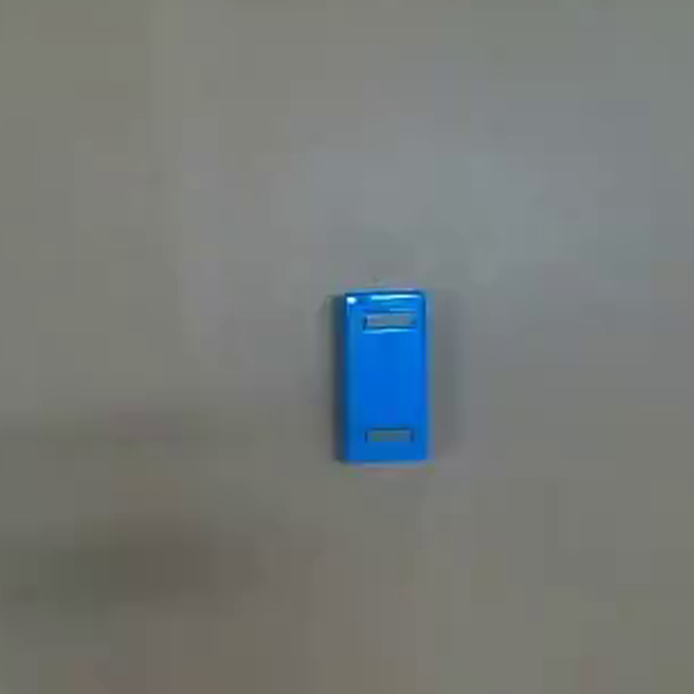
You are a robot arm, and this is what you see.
> Is the breadth of the blue eraser located at (377,321) smaller than 9 cm? Return a boolean.
true
> Next: overall length of the blue eraser located at (377,321).
10.6 cm
> distance camera the blue eraser located at (377,321)
54.6 cm
